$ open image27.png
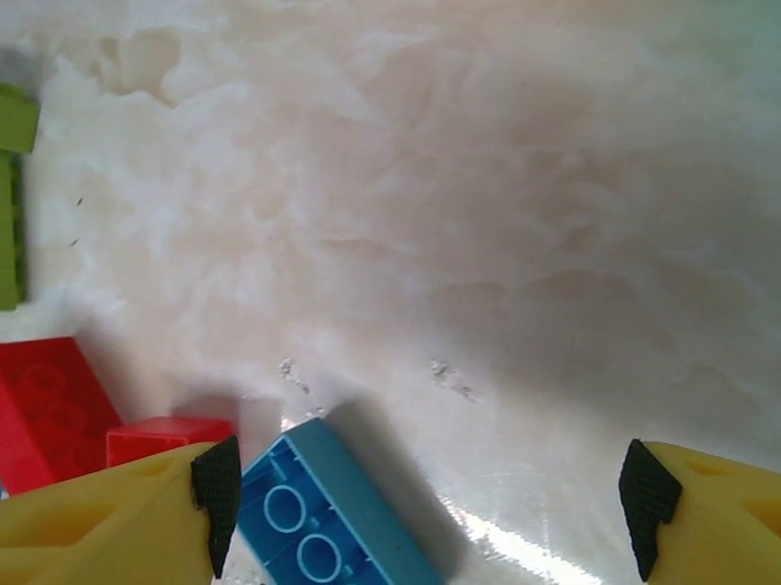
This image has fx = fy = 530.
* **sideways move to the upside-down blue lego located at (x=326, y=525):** left 2.9 centimeters
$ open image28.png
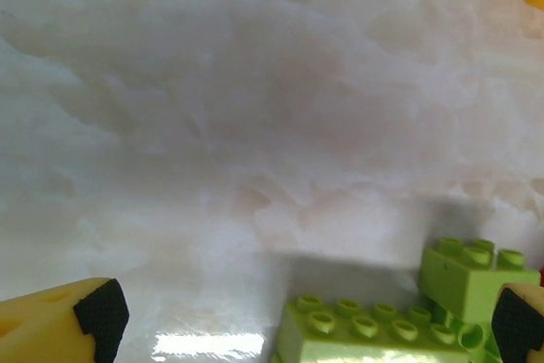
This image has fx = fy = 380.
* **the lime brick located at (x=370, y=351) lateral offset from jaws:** right 2.1 centimeters
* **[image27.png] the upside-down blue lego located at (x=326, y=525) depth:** 14.7 centimeters
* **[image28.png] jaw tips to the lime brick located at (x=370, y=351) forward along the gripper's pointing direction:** 1.9 centimeters
